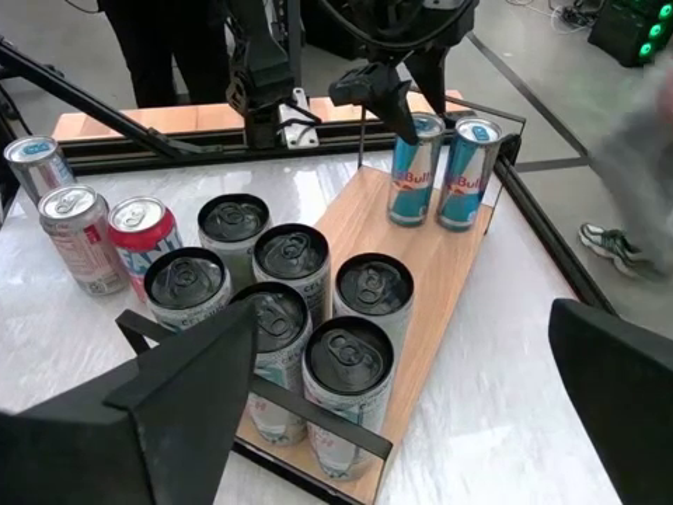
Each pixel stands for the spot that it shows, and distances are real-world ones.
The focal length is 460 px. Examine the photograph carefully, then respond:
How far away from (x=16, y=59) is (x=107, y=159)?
0.550 feet

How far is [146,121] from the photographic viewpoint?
2.597 ft

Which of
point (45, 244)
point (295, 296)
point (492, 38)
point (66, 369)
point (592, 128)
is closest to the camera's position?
point (295, 296)

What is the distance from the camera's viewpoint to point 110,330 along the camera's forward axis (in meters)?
0.52

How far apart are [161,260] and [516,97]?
283.7 cm

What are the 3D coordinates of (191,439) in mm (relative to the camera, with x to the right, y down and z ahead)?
(-24, 32, 78)

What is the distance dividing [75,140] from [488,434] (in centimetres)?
71.6

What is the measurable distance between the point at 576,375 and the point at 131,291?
54.9 cm

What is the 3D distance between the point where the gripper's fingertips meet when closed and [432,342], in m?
0.37

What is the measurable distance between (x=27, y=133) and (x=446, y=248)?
629 millimetres

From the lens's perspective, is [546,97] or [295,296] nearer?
[295,296]

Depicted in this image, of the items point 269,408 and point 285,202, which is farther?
point 285,202

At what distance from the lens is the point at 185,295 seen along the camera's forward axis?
296 mm

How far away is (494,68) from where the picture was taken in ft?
9.70

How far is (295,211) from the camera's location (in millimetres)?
660

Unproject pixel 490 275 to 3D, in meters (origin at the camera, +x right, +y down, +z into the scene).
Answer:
(0.201, 0.030, 0.582)

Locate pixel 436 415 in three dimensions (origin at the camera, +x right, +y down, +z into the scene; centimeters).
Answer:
(10.1, 16.5, 45.4)

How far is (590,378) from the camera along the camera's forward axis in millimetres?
86

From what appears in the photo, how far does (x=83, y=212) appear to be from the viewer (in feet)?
1.53

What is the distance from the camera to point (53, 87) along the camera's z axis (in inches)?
23.53

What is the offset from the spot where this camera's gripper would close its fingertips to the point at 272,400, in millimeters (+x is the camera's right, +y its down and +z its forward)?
(-55, 72, 169)

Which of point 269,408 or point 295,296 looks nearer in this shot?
point 295,296

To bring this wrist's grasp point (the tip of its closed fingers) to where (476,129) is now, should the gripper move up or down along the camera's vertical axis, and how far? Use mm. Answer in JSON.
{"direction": "up", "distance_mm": 154}

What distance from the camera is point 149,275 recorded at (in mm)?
306

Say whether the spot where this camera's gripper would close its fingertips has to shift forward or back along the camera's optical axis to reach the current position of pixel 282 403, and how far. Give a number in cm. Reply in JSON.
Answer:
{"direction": "forward", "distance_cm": 16.6}

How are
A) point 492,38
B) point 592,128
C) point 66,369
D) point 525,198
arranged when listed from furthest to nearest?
point 492,38, point 592,128, point 525,198, point 66,369

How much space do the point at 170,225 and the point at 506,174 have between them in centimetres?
51.5
